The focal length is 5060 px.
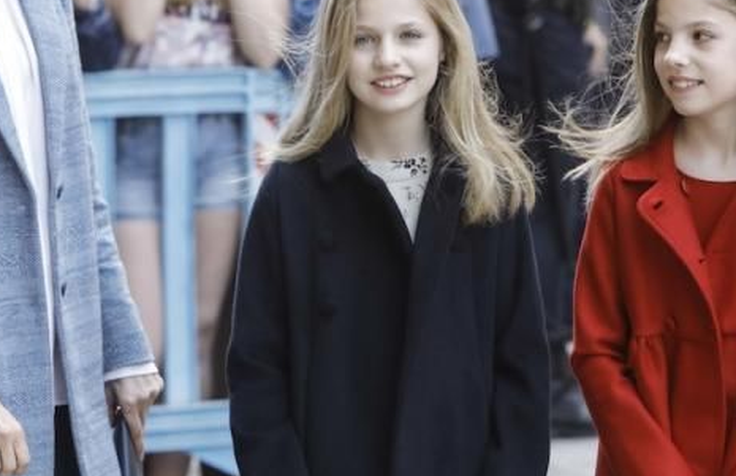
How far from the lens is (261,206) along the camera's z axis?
752cm

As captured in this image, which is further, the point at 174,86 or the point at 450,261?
the point at 174,86

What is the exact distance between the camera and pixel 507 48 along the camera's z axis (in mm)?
14209

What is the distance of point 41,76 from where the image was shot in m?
7.62

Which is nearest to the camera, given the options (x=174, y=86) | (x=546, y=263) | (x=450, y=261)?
(x=450, y=261)

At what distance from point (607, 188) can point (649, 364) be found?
0.30 m

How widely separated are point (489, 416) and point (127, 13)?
14.8ft

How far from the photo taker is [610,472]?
24.7 feet

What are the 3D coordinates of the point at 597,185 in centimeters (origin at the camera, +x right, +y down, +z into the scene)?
(35, -8, 763)

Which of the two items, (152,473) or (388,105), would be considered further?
(152,473)

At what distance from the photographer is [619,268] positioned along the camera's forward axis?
7535 millimetres

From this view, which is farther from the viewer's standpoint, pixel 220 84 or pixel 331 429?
pixel 220 84

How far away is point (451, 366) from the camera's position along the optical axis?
7.37 meters

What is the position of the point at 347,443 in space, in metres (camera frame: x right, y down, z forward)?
(-0.03, 0.30, 7.42)

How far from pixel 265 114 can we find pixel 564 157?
2.78 meters

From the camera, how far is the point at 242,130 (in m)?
11.7

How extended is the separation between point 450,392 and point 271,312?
301 millimetres

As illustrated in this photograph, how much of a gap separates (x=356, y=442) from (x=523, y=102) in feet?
22.2

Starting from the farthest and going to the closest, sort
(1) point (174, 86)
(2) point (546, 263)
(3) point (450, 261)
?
(2) point (546, 263), (1) point (174, 86), (3) point (450, 261)

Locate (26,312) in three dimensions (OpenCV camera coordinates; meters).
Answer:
(-0.50, 0.11, 7.48)

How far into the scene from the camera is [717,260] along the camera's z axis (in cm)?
742

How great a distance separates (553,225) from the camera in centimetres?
1428

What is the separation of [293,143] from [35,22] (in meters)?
0.43
